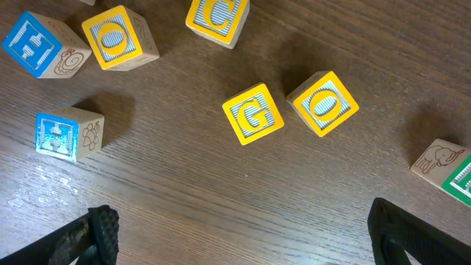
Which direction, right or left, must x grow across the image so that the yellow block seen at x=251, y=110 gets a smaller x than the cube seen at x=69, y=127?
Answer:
left
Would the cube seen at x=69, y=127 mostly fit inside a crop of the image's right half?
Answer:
no
